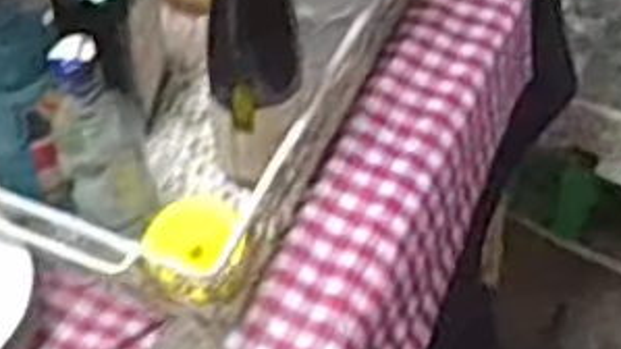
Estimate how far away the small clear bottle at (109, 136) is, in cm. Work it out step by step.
Edge pixels: (73, 32), (127, 238)
Physical size ~ 15.3 cm
Size in pixels = sqrt((127 - 73)**2 + (238 - 32)**2) = 213 px
Focal length ~ 1160 px
Depth = focal length * physical size / size in pixels = 1160 * 15.3 / 213 = 83.3 cm
